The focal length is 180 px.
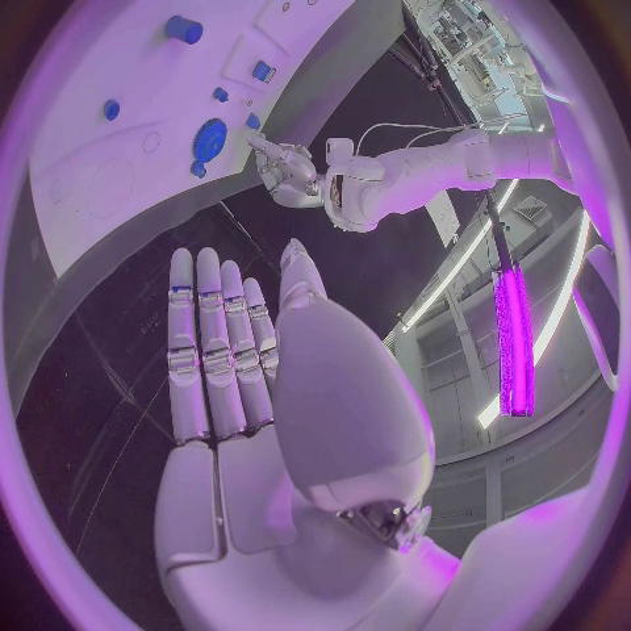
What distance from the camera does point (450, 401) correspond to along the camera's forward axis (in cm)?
218.1

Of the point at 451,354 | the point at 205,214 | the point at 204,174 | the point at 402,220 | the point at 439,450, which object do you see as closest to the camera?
the point at 204,174

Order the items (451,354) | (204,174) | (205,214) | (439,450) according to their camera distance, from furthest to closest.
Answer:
(451,354), (439,450), (205,214), (204,174)

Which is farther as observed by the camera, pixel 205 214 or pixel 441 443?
pixel 441 443

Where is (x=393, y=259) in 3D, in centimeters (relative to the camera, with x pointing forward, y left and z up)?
(105.3, -54.0, 28.0)

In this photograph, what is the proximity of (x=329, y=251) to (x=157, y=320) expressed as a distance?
3.014 feet

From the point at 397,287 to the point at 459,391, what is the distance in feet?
7.609

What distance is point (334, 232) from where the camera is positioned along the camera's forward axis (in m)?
0.990

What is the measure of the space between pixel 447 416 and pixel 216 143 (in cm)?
332.2

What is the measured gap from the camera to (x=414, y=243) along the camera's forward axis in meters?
1.019

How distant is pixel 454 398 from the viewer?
7.007ft

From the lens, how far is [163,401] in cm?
48.9

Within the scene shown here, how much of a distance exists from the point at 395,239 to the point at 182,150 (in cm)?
112.8

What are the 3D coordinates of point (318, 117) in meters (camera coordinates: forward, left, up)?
(0.459, -0.030, 0.529)

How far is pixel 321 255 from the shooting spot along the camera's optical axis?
1041 millimetres

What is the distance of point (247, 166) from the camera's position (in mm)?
357

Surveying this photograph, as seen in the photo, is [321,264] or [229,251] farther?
[321,264]

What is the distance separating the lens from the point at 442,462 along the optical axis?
1.144 m

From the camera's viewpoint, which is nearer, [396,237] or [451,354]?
[396,237]

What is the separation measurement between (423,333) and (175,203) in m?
3.678

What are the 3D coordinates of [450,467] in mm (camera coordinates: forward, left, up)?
(1056, -1248, -1095)

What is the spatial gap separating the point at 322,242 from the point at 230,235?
1.729 feet

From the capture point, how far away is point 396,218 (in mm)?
967
